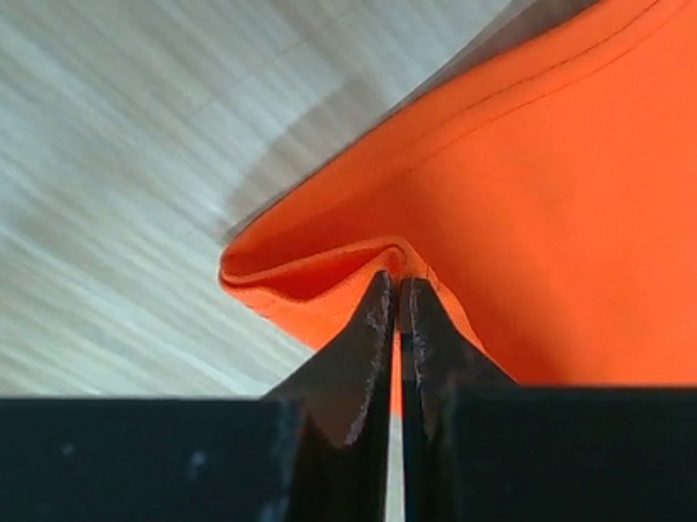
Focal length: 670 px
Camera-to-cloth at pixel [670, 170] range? Close to 200 mm.
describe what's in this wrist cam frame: A dark two-jaw gripper is pinching a fold of orange fabric near its corner, over a pale, streaky wood-look surface.
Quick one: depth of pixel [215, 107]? Its depth is about 176 mm.
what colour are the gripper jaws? Black or very dark grey
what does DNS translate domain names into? IP addresses
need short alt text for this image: Gripper pinching orange fabric
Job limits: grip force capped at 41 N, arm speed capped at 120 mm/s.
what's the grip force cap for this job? 41 N
